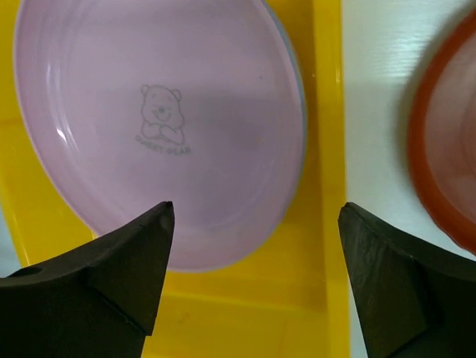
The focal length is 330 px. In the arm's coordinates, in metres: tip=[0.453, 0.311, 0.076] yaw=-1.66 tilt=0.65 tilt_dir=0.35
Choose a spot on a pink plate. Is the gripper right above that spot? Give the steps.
Pink plate: at (156, 107)
Where the gripper would land: (294, 161)
Offset right in the picture ≈ -0.077 m
Offset up in the picture ≈ 0.039 m
Picture right, in the arm's axes = (cos(yaw), sin(yaw)) = (cos(-1.66), sin(-1.66)) = (-0.089, -0.996)
Picture up, in the arm's axes = (-sin(yaw), cos(yaw)) = (0.996, -0.089)
Move = offset right × picture right + offset up × picture up = -0.077 × (-0.089, -0.996) + 0.039 × (0.996, -0.089) = (0.046, 0.073) m
Goal = tip + move = (0.453, 0.311) + (0.046, 0.073) = (0.499, 0.384) m
Length of the move = √(0.046² + 0.073²) = 0.086 m
Lined up (within 0.02 m)? 0.086 ≥ 0.02, so no
